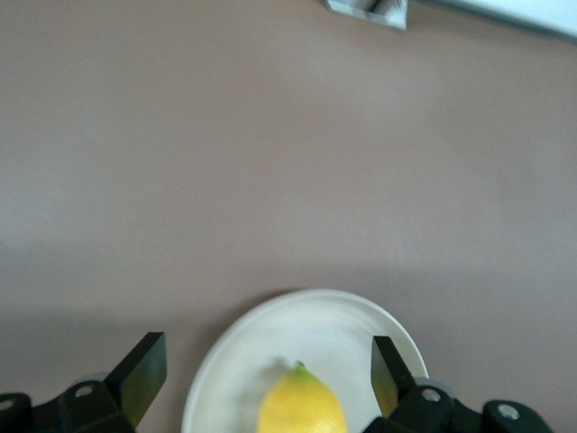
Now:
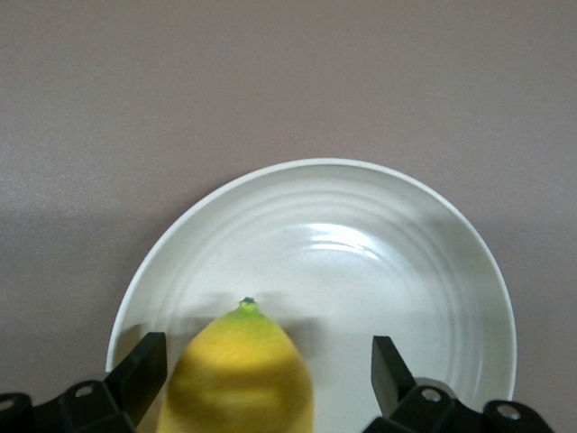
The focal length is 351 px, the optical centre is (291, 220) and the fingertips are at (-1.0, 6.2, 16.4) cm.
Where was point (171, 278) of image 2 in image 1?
[233, 358]
